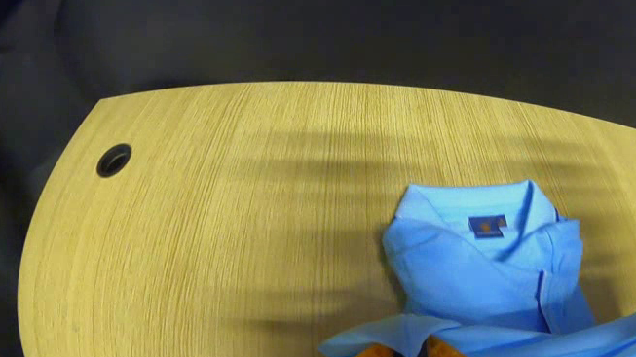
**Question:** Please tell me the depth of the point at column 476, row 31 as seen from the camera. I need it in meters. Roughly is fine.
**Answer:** That's 0.30 m.

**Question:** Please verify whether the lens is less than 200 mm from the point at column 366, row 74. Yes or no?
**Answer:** no

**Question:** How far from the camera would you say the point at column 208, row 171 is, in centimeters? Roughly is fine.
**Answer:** Estimated at 34 cm.

